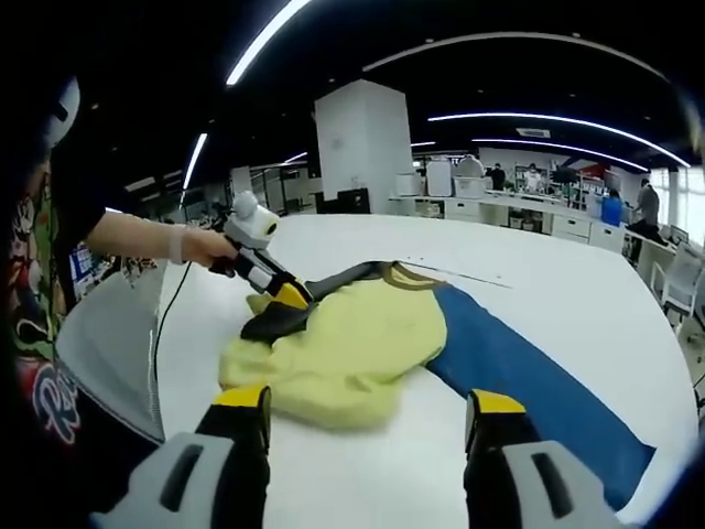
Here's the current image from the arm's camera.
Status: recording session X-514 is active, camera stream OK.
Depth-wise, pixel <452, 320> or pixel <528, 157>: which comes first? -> Should be pixel <452, 320>.
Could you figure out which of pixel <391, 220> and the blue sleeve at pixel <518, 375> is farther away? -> That would be pixel <391, 220>.
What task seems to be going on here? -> Someone is handling a piece of clothing or fabric with grippers, perhaps to fold it.
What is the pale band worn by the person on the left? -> A wristband
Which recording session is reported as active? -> X-514
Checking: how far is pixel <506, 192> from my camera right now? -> 412 cm.
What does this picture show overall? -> A person holds a hand-held gripper over yellow and blue fabric on a white table in a large office or lab space, with another pair of gripper jaws in the foreground.
